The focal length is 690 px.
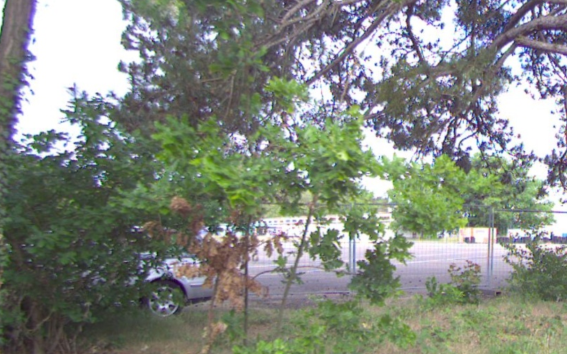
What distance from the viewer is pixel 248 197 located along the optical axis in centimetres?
402

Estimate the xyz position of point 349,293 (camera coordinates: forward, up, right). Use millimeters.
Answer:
(4663, -764, 454)

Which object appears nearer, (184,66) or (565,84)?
(184,66)

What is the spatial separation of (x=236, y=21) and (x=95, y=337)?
5.22 metres

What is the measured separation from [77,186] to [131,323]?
2.72 metres

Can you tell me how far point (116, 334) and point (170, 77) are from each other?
2782 mm

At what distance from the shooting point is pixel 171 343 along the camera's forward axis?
7.82m

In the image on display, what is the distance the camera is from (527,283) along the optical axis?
1305 centimetres

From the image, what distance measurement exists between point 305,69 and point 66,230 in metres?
8.03

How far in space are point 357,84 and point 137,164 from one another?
828 cm

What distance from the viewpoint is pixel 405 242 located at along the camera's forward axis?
4264mm

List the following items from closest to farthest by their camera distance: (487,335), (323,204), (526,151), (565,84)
(323,204) → (487,335) → (565,84) → (526,151)

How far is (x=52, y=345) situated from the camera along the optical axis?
7280mm

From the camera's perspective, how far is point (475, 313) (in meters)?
8.52

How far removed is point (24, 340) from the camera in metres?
7.67

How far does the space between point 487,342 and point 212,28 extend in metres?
3.89

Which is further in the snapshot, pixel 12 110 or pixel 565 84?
pixel 565 84

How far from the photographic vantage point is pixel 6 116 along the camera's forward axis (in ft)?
17.7

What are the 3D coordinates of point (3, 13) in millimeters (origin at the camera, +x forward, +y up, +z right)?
(5319, 1069, -1874)

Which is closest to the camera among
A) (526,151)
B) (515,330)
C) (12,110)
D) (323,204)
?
(323,204)

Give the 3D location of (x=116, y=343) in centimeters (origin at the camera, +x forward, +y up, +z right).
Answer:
(781, -174, -176)

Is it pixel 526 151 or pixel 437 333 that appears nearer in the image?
pixel 437 333

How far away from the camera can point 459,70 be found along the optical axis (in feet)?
32.4
